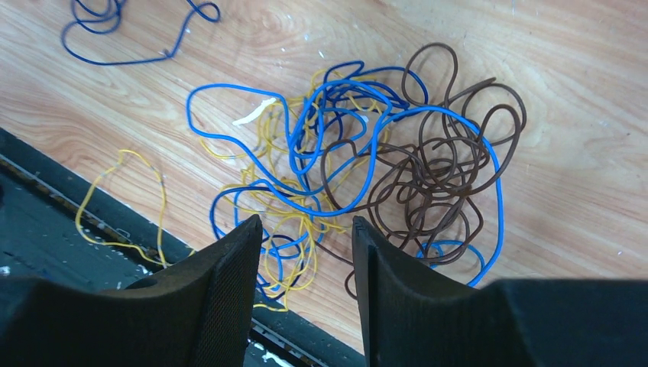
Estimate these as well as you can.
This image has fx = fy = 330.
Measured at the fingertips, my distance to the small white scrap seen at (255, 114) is 10 cm.
